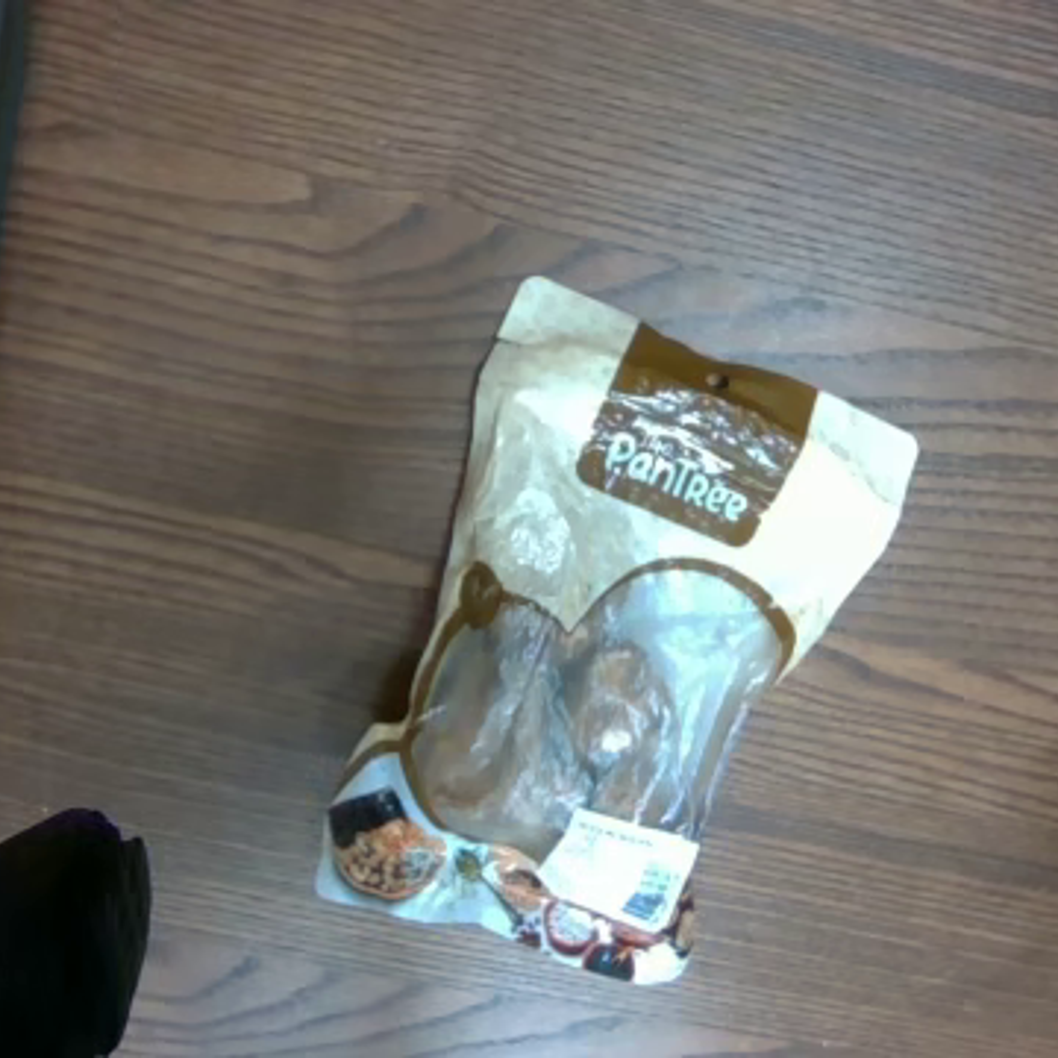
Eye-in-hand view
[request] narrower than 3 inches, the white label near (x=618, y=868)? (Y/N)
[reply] Y
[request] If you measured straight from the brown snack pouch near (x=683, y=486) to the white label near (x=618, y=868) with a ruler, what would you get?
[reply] approx. 5.3 inches
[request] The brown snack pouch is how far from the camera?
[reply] approx. 13.1 inches
